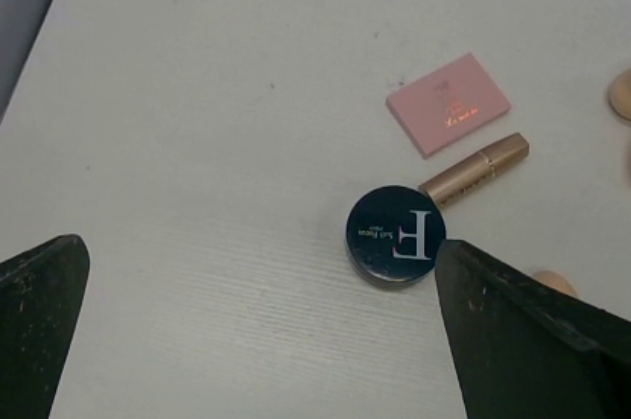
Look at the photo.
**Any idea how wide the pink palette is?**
Approx. 0.051m.

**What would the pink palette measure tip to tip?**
Approx. 0.073m.

